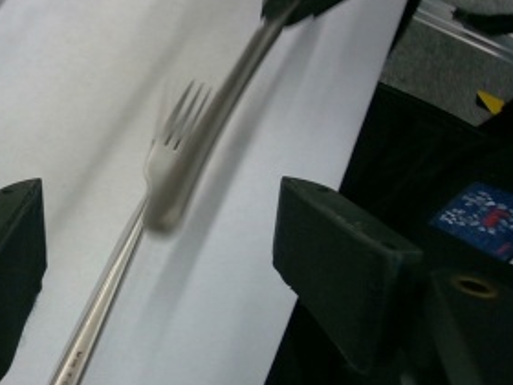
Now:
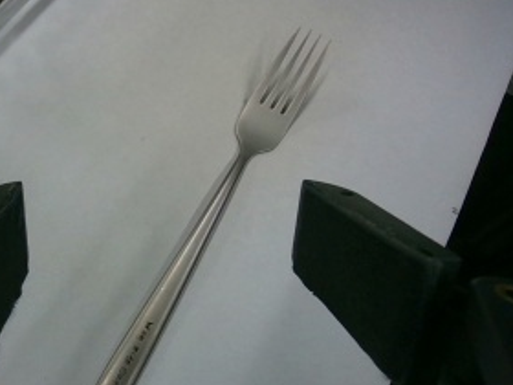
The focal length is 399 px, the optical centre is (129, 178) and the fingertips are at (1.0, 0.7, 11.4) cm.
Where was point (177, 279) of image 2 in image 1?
[100, 312]
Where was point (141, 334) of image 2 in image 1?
[73, 362]
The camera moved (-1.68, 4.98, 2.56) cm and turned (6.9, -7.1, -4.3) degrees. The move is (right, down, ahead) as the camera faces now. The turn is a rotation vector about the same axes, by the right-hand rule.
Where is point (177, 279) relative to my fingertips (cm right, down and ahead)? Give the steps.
Match in image 1: (100, 312)
Lens distortion: small
With the camera's turn undone = (100, 312) rotated by (-6.9, 7.1, 4.3) degrees = (137, 367)
Disparity in y = 367 - 279 = 88 px
Pixels from centre = 367 - 178 = 189 px
Depth = (focal length * move down - pixels from centre * move ahead) / disparity = (399 * 4.98 - 189 * 2.56) / 88 = (1987.02 - 483.84) / 88 = 1503.18 / 88 = 17.1 cm
Right of the camera = (x - centre x) * depth / focal length = (177 - 129) * 17.1 / 399 = 2.1 cm
Down from the camera = (y - centre y) * depth / focal length = (279 - 178) * 17.1 / 399 = 4.3 cm
From the fingertips = (right, down, depth) - fingertips = (2.1, 4.3, 17.1) - (1.0, 0.7, 11.4) = (1.1, 3.6, 5.7) cm
Is that point where the fingertips would close? no
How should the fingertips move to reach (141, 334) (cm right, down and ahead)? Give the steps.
Match in image 1: (73, 362)
Lens distortion: small
With the camera's turn undone = (73, 362) rotated by (-6.9, 7.1, 4.3) degrees = (105, 418)
Disparity in y = 418 - 334 = 84 px
Pixels from centre = 418 - 178 = 240 px
Depth = (focal length * move down - pixels from centre * move ahead) / disparity = (399 * 4.98 - 240 * 2.56) / 84 = (1987.02 - 614.4) / 84 = 1372.62 / 84 = 16.3 cm
Right of the camera = (x - centre x) * depth / focal length = (141 - 129) * 16.3 / 399 = 0.5 cm
Down from the camera = (y - centre y) * depth / focal length = (334 - 178) * 16.3 / 399 = 6.4 cm
From the fingertips = (right, down, depth) - fingertips = (0.5, 6.4, 16.3) - (1.0, 0.7, 11.4) = (-0.5, 5.7, 4.9) cm
Is that point where the fingertips would close? no
